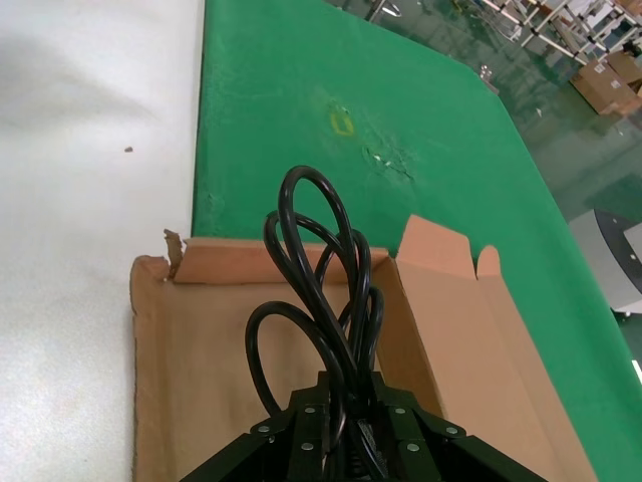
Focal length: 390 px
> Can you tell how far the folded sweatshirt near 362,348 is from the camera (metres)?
I can't tell, because I don't see any folded sweatshirt.
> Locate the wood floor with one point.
I can't spot any wood floor.
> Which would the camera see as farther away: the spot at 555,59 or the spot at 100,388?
From the camera's viewpoint, the farther of the spot at 555,59 and the spot at 100,388 is the spot at 555,59.
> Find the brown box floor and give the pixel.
201,372
